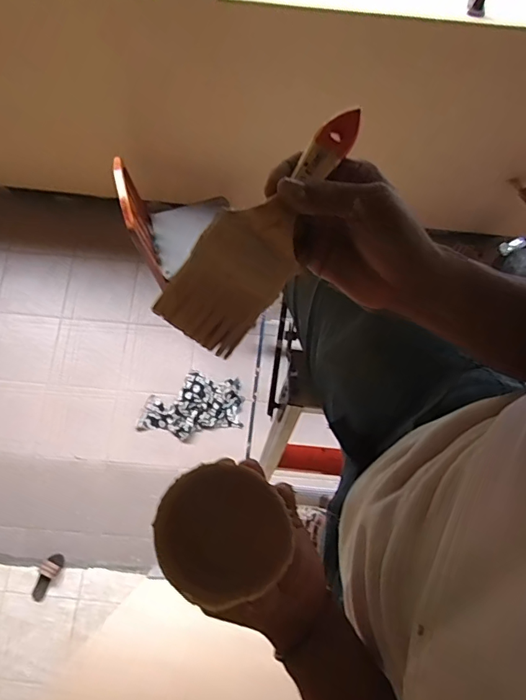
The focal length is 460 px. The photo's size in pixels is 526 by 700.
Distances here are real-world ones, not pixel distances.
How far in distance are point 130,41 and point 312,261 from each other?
1.839 m

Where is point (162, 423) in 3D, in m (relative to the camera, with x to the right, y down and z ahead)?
(-0.521, 0.380, 2.373)

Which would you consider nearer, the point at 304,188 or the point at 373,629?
the point at 304,188

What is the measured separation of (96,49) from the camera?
71.01 inches

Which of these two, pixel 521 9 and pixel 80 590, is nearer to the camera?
pixel 521 9

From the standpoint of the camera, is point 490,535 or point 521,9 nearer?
point 490,535

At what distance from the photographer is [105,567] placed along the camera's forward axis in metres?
2.305

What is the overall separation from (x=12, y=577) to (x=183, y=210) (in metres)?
2.011

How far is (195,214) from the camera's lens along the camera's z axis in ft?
7.611

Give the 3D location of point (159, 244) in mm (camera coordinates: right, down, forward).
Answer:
(-495, -506, 2197)

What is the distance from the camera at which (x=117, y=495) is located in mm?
2363

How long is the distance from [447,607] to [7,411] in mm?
2631

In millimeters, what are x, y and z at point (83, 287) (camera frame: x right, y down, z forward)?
(-1012, -355, 2586)

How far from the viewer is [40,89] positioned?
2.065m

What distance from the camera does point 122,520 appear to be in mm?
2348

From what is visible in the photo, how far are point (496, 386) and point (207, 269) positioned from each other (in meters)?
0.350

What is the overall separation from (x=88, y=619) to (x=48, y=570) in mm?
316

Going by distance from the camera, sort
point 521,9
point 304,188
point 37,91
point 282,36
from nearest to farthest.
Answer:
point 304,188, point 521,9, point 282,36, point 37,91

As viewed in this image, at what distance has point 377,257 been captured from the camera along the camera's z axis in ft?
1.071

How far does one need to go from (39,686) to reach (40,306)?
1.876 meters

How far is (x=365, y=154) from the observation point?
7.082ft

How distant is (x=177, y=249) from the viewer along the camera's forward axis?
2221mm

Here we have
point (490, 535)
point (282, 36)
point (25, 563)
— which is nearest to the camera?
point (490, 535)
